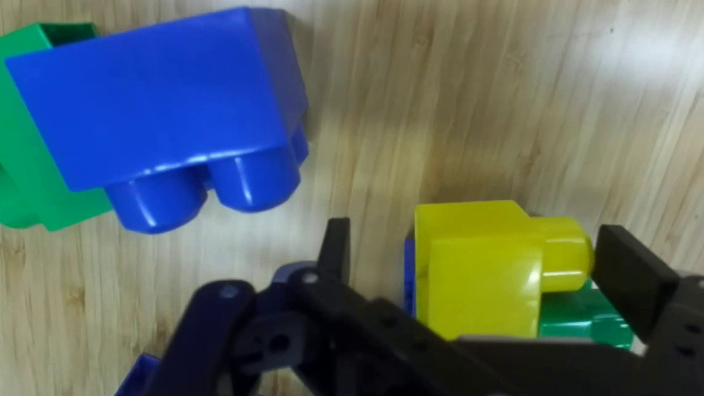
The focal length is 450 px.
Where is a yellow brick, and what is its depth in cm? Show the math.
Pixel: (483, 280)
Edges: (415, 271), (590, 267)
Apparent span = √((590 − 415)² + (271 − 267)²) = 175 px
True span ≈ 5.7 cm
Depth = focal length × true span / apparent span = 450 × 5.7 / 175 = 14.7 cm
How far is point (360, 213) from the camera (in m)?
0.197
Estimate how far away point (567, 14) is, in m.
0.175
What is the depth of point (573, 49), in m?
0.179
